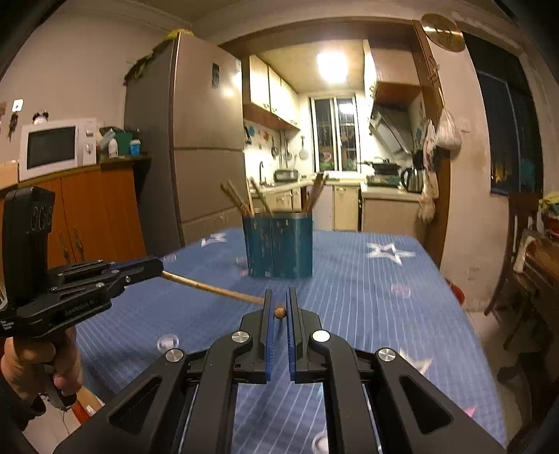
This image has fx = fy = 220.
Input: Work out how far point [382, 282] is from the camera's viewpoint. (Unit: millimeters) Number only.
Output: 402
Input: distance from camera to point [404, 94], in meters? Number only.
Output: 1.302
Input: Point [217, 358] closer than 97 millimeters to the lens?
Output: Yes.
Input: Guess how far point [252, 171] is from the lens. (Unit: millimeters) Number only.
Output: 2624
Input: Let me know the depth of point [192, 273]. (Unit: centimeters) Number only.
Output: 50.6
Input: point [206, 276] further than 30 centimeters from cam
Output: Yes.
